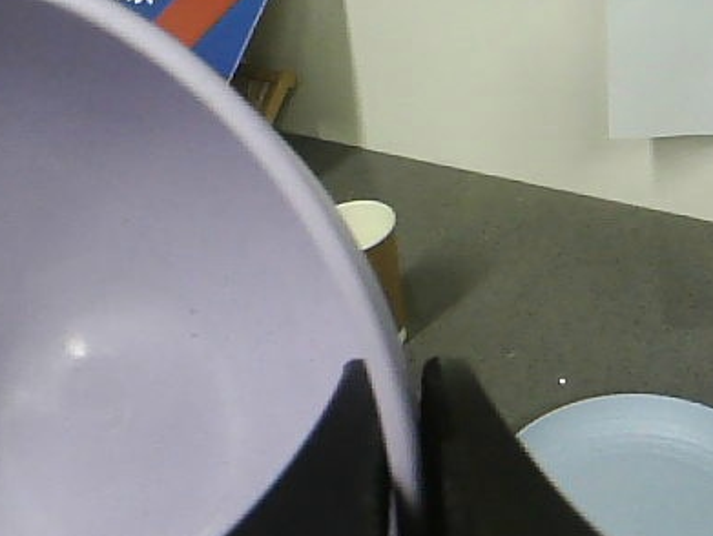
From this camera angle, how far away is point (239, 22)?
102.9cm

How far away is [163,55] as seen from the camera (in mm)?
117

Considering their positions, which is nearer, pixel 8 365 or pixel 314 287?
pixel 314 287

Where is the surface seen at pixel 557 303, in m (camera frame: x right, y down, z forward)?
(0.194, 0.034, 0.863)

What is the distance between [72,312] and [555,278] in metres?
0.764

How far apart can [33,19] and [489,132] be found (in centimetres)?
96.8

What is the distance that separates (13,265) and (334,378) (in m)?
0.068

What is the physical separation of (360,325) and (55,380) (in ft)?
0.311

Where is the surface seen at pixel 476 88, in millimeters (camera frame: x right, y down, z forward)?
(143, -213, 1047)

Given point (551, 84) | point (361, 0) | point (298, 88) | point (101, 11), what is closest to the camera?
point (101, 11)

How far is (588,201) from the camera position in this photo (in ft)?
3.316

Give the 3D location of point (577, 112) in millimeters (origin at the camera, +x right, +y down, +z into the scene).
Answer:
(242, -170, 964)

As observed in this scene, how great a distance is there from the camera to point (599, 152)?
3.196 ft

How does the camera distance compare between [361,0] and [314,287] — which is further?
[361,0]

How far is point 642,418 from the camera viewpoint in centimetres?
69.0

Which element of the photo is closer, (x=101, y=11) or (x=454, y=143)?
(x=101, y=11)

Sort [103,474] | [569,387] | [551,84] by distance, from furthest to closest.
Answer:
[551,84], [569,387], [103,474]

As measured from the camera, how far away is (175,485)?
17.8 centimetres

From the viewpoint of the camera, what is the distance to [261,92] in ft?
4.049

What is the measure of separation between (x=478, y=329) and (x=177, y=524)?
2.274ft

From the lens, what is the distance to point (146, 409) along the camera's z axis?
0.178m

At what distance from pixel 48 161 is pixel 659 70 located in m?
0.761

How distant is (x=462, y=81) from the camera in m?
1.056
